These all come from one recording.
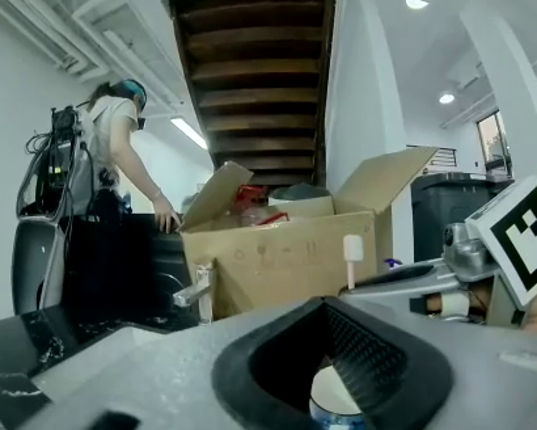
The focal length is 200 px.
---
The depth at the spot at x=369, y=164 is 82.0cm.
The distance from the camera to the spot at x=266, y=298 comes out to 50.2cm.
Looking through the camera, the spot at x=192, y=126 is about 301.8cm away.
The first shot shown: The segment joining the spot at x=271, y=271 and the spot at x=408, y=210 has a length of 60.0cm.
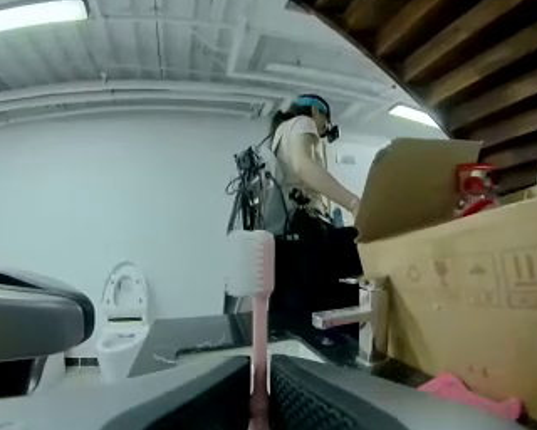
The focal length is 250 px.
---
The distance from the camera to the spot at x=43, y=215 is 205.0cm.
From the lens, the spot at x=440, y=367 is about 32.3cm away.
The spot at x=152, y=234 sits 233.2cm from the camera.
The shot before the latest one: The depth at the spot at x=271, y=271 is 49.0cm.
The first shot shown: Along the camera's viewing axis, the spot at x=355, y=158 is 116.5cm out.
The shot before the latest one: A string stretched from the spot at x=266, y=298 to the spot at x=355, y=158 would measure 104.7cm.
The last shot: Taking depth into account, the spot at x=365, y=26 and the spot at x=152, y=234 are 249.7cm apart.
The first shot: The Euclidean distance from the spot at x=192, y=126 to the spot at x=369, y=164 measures 302.4cm.
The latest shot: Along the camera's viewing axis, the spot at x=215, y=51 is 221.8cm out.
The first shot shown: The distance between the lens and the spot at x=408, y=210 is 67.0cm.
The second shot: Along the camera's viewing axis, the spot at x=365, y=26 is 155.2cm out.
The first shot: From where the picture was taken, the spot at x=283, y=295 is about 49.2cm away.
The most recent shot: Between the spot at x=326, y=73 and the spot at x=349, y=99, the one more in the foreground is the spot at x=326, y=73.
